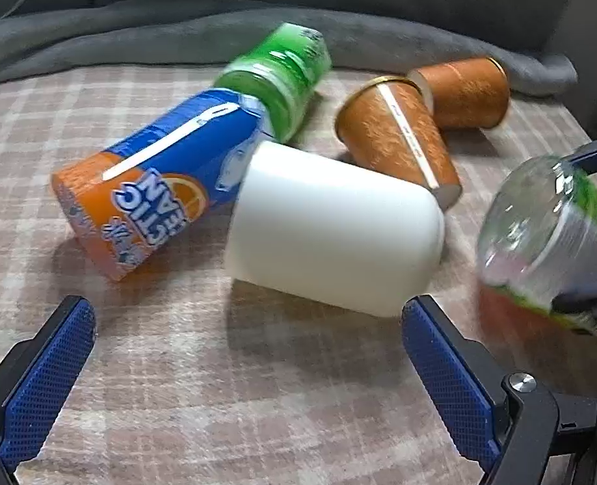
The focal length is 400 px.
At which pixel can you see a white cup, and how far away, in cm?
(333, 229), 17.3 cm

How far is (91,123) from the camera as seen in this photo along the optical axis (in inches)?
10.49

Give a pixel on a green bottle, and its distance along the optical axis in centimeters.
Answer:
(283, 74), 24.3 centimeters

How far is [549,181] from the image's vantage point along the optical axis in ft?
0.57

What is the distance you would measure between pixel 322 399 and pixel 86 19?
35.8 centimetres

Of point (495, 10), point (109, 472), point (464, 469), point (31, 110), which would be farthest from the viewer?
point (495, 10)

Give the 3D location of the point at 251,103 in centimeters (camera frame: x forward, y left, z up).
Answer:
(21.7, 2.6, 7.9)

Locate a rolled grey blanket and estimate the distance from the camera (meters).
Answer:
(60,47), 0.284 meters

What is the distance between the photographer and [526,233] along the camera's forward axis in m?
0.18

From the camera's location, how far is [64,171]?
0.17 metres

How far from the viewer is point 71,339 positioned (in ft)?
0.30

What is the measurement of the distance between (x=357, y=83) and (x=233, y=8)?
0.462ft

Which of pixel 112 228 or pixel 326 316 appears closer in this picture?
pixel 112 228

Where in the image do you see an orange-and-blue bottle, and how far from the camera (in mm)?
(152,183), 178 mm

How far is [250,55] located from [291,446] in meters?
0.24

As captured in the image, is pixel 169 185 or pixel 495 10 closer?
pixel 169 185

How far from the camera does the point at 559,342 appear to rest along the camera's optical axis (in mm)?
229

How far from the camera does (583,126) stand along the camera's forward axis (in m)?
0.61

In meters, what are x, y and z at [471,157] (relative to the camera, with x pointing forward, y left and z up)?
(0.332, -0.158, 0.072)

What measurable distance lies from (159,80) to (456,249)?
0.28 meters

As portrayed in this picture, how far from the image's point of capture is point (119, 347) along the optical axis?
181 mm
